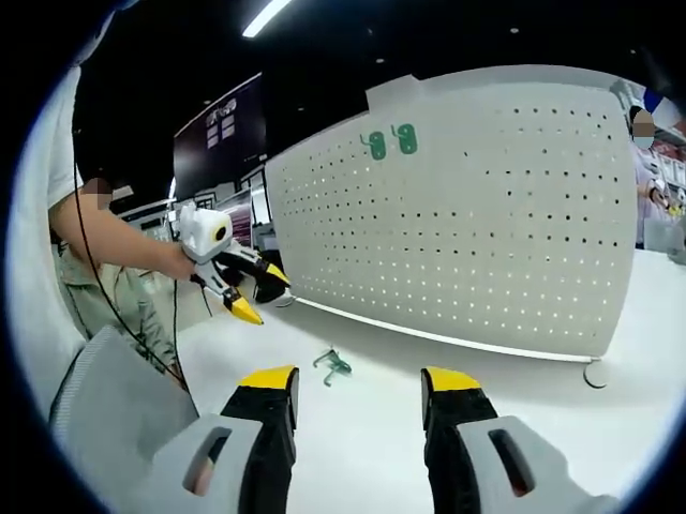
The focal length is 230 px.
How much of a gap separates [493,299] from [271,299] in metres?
0.559

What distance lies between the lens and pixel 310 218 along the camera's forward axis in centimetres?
45.5

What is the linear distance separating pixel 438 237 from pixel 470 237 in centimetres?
4.5

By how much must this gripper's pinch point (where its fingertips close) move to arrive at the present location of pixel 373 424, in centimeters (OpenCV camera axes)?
(0.8, 12.9, 8.4)

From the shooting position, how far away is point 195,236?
258mm

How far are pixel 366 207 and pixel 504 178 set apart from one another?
0.216m

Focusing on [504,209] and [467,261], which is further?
[467,261]

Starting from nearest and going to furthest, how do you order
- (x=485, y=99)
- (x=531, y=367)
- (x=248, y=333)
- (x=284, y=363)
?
(x=485, y=99) → (x=531, y=367) → (x=284, y=363) → (x=248, y=333)

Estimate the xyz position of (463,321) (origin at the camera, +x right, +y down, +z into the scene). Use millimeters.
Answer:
(162, 88, 308)

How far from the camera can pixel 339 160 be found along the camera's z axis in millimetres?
361

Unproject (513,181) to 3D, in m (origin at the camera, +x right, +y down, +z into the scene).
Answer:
(0.185, -0.097, 0.207)

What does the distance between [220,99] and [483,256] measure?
0.987 meters

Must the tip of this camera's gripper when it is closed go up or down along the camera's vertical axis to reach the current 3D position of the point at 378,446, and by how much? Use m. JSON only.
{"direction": "down", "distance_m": 0.137}

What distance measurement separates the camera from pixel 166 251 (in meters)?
0.265

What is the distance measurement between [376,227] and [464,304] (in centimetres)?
18.1

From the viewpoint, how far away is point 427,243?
0.312m

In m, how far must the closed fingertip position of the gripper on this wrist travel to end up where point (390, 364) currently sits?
0.211

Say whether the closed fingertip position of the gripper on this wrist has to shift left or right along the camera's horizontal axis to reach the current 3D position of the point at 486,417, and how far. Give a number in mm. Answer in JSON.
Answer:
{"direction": "right", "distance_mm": 35}

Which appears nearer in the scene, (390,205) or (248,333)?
(390,205)

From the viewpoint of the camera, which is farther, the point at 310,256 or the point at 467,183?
the point at 310,256

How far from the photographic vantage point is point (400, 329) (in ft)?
1.282

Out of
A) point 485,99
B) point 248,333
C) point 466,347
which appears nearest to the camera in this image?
point 485,99

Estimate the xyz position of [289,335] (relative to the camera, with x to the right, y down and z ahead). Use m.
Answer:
(-0.134, 0.145, 0.428)

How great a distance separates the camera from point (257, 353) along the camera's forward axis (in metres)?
0.372

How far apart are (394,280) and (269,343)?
0.891ft

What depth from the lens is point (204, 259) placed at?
276mm

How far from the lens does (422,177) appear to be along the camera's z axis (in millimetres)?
282
